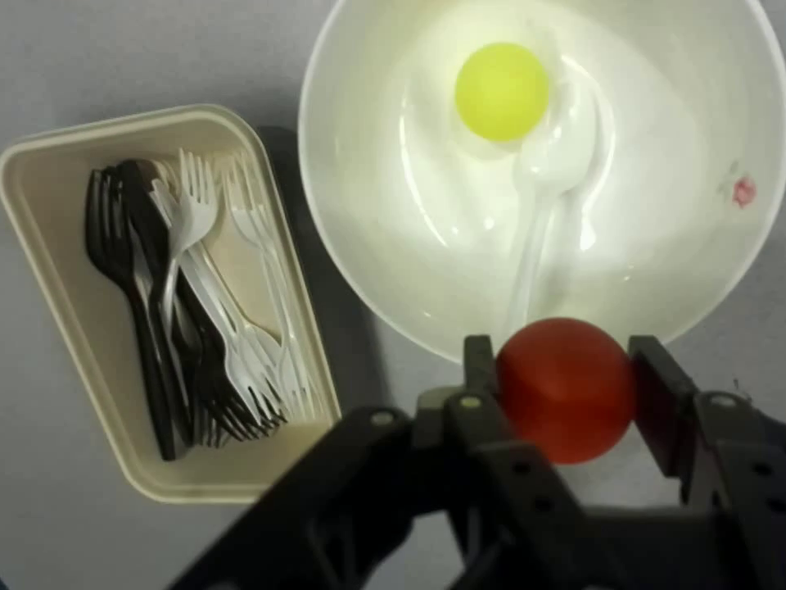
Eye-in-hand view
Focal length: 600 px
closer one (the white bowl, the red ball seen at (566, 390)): the red ball
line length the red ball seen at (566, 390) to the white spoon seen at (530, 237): 0.13 metres
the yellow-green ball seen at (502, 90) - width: 0.04 metres
